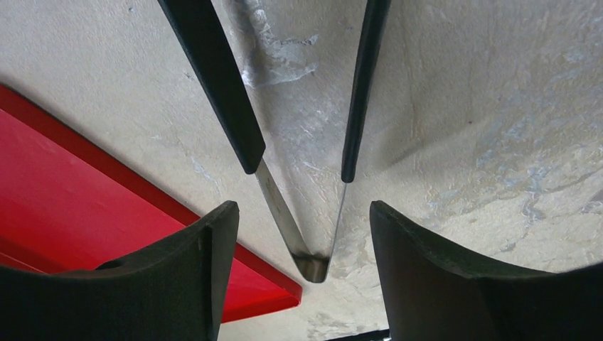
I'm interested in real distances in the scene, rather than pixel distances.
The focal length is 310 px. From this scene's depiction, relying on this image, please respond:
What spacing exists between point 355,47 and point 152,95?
9.7 centimetres

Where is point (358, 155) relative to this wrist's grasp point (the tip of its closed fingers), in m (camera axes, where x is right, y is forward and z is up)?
(0.027, 0.004, 0.025)

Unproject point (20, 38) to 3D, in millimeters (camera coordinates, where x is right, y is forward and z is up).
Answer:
(-125, 134, 60)

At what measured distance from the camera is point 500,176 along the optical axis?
0.492 ft

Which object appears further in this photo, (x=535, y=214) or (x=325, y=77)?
(x=535, y=214)

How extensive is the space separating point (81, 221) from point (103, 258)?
57 mm

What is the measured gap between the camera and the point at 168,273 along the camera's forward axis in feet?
0.24

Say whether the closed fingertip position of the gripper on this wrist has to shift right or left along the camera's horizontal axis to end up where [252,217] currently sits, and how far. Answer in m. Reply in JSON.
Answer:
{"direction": "left", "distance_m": 0.034}

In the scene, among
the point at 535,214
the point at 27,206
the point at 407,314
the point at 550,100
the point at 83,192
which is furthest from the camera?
the point at 27,206

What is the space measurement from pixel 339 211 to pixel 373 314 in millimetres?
147

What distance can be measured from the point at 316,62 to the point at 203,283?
9.2 centimetres

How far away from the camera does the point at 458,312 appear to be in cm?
6.4

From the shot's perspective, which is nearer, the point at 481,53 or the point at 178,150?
the point at 481,53

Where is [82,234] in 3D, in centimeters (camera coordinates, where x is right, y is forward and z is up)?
(-18.1, 24.6, -4.8)

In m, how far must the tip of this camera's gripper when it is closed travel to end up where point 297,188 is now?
0.03

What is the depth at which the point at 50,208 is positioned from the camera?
225mm

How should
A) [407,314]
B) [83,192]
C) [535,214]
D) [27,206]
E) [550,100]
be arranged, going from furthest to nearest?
[27,206] > [83,192] > [535,214] > [550,100] > [407,314]

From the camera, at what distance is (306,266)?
0.22 m

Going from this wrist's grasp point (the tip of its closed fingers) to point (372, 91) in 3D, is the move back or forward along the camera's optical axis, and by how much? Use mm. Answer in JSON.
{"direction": "back", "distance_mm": 21}

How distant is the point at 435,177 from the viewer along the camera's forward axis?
15.7cm

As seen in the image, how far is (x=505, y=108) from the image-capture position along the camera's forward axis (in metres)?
0.12

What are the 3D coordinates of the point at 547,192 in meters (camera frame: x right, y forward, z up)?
(0.120, 0.153, -0.008)

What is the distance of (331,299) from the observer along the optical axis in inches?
10.57

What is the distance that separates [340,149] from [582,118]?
100 mm

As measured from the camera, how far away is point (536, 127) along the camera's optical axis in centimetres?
12.9

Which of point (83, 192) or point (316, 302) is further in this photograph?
point (316, 302)
